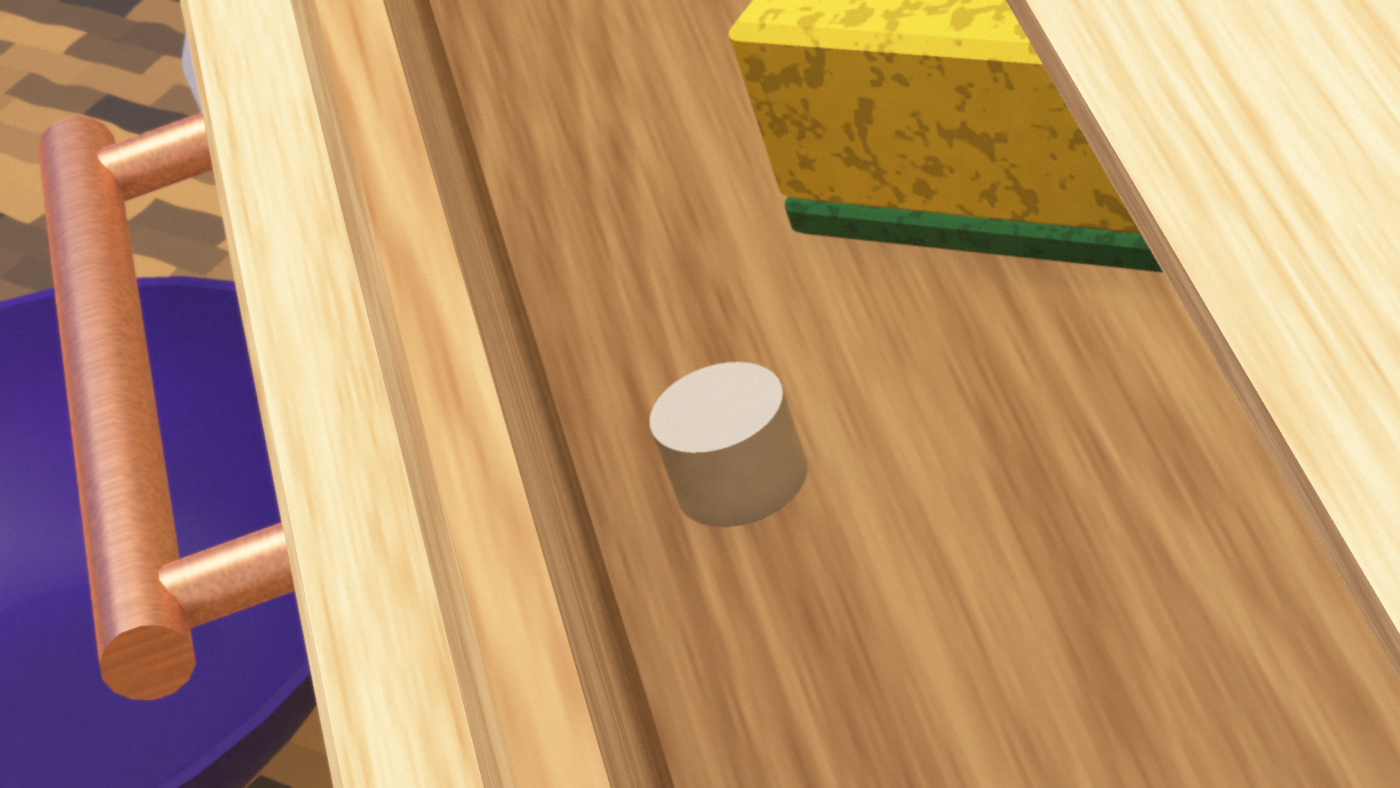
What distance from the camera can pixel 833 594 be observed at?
487mm

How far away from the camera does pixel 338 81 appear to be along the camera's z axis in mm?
430

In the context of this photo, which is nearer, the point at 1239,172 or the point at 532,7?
the point at 1239,172

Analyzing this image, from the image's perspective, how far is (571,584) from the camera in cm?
38.6

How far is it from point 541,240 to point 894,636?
120 mm

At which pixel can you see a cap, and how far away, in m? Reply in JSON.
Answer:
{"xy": [729, 444], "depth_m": 0.495}

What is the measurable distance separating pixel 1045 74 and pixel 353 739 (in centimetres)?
23.0

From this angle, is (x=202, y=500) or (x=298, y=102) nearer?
(x=298, y=102)

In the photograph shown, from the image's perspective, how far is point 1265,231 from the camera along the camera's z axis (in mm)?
304

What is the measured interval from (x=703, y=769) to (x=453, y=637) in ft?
0.51

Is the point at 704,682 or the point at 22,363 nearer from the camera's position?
the point at 704,682

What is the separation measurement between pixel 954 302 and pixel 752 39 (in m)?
0.05

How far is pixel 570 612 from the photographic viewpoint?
1.191ft

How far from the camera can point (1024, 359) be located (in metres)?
0.52

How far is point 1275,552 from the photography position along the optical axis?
470 mm

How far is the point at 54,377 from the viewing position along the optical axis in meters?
0.79

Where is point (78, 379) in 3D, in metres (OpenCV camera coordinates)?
(-0.078, -0.002, 0.457)

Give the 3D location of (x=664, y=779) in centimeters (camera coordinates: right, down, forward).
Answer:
(-0.4, 4.7, 44.4)
